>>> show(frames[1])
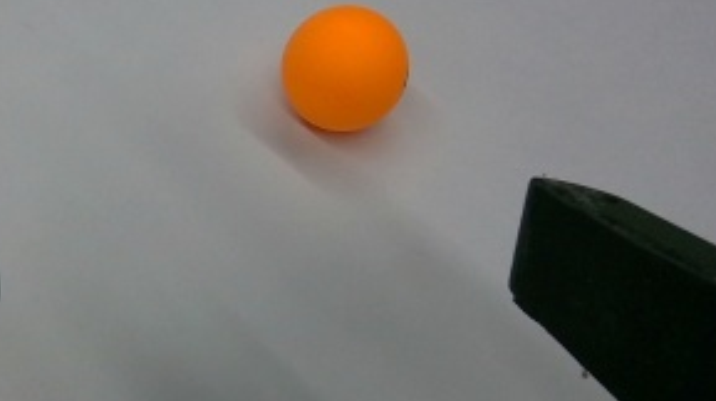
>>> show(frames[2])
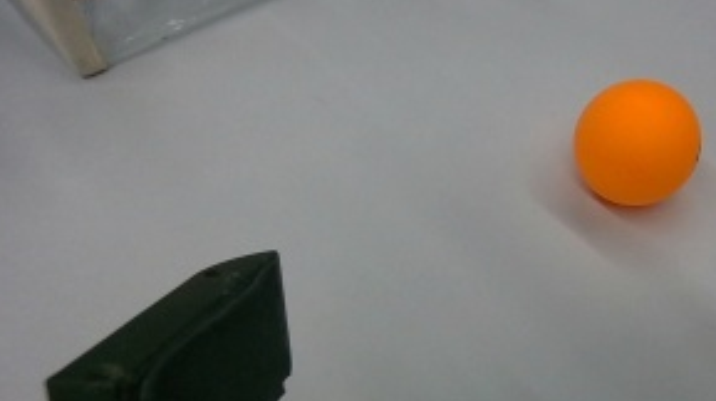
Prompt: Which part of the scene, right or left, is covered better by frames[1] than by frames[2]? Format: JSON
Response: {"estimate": "right"}

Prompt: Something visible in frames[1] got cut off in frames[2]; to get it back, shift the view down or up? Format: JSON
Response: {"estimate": "down"}

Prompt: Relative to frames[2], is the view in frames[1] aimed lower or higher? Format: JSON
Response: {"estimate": "lower"}

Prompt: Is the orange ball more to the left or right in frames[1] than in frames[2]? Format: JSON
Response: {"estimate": "left"}

